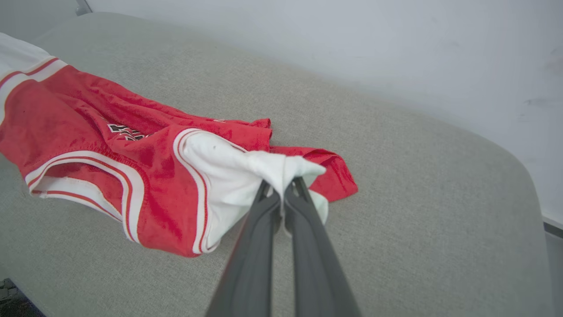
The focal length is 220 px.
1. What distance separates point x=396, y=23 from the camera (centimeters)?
About 41.5cm.
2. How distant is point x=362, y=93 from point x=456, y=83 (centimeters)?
roughly 21.7cm
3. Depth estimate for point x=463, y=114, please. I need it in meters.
Roughly 0.480m.
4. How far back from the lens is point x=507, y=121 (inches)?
Point x=507, y=121 sits about 17.5in away.
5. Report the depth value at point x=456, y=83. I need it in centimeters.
It's about 44.1cm away.
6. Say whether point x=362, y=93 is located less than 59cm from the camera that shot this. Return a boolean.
true
